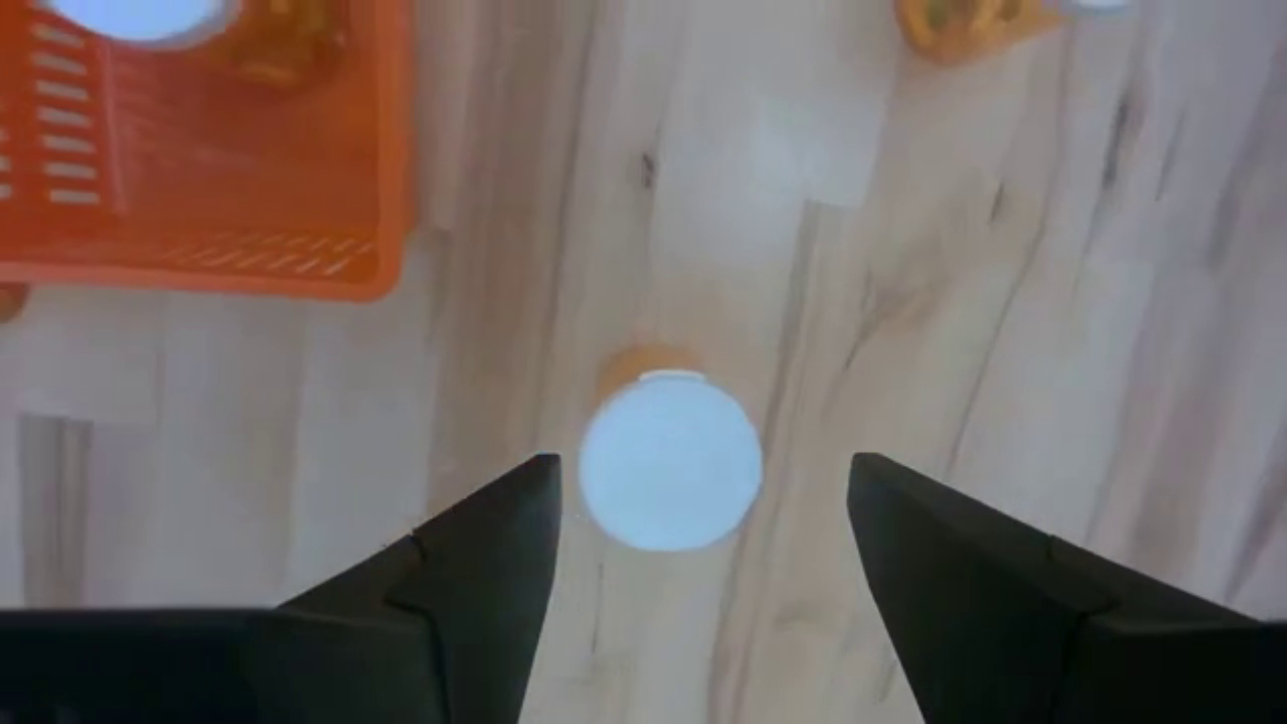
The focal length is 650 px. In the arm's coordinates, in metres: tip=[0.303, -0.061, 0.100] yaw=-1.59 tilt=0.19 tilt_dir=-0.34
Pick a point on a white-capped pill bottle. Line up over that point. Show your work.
White-capped pill bottle: at (670, 467)
Spot straight below the gripper: (679, 407)
Offset right in the image: about -0.002 m
Offset up in the image: about -0.015 m
Image right, in the arm's axes = (cos(yaw), sin(yaw)) = (cos(-1.59), sin(-1.59)) = (-0.019, -1.000)
Image up, in the arm's axes = (-sin(yaw), cos(yaw)) = (1.000, -0.019)
Move = offset right * image right + offset up * image up = -0.002 * (-0.019, -1.000) + (-0.015) * (1.000, -0.019) = (-0.015, 0.002) m
New position = tip + move = (0.303, -0.061) + (-0.015, 0.002) = (0.288, -0.059) m
Length of the move = sqrt((-0.015)^2 + 0.002^2) = 0.015 m
Already lined up (within 0.02 m)? 0.015 < 0.02, so yes
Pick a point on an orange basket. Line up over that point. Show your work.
Orange basket: at (222, 222)
Spot straight below the gripper: (679, 407)
Offset right in the image: about -0.137 m
Offset up in the image: about 0.044 m
Image right, in the arm's axes = (cos(yaw), sin(yaw)) = (cos(-1.59), sin(-1.59)) = (-0.019, -1.000)
Image up, in the arm's axes = (-sin(yaw), cos(yaw)) = (1.000, -0.019)
Move = offset right * image right + offset up * image up = -0.137 * (-0.019, -1.000) + 0.044 * (1.000, -0.019) = (0.047, 0.136) m
New position = tip + move = (0.303, -0.061) + (0.047, 0.136) = (0.350, 0.075) m
Length of the move = sqrt(0.047^2 + 0.136^2) = 0.144 m
Already lined up (within 0.02 m)? 0.144 >= 0.02, so no
